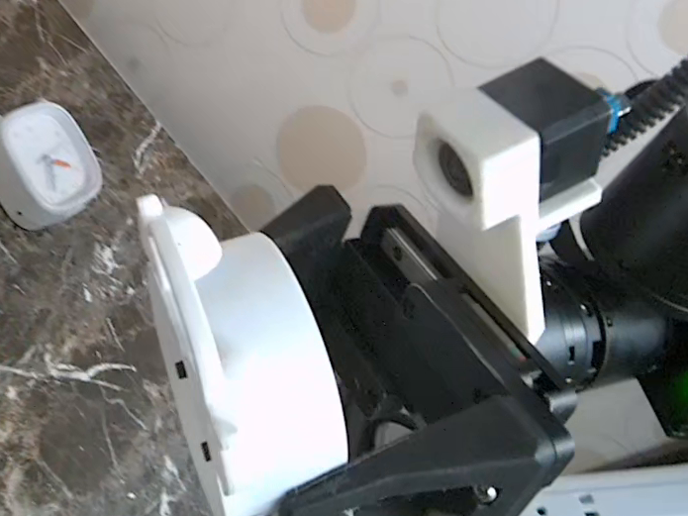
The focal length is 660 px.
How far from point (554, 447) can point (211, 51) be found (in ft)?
2.042

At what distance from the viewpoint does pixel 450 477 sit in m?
0.225

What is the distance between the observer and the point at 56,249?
517 millimetres

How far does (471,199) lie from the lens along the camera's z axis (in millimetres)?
227

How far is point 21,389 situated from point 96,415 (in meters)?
0.064

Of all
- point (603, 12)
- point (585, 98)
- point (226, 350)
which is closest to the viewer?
point (226, 350)

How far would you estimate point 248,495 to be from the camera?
205mm

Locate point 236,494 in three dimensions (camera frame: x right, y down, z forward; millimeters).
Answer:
(-33, 65, 203)

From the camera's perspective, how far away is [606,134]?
8.70 inches

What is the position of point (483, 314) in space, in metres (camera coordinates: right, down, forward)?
(0.046, 0.018, 0.269)

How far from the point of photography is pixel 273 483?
0.206 metres

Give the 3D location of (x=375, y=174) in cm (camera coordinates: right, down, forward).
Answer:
(3.0, -8.9, 78.4)

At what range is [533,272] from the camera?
0.811 ft

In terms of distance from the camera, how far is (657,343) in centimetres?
32.6

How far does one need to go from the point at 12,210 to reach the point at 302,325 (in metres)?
0.380

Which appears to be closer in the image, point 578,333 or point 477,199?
point 477,199

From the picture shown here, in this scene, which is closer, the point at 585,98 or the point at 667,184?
the point at 585,98

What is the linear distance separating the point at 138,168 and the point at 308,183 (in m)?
0.224

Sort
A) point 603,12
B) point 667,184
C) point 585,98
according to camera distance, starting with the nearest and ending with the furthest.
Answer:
point 585,98, point 667,184, point 603,12

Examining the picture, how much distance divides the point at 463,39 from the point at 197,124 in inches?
12.17

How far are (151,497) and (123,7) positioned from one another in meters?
0.529

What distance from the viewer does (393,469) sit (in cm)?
22.0
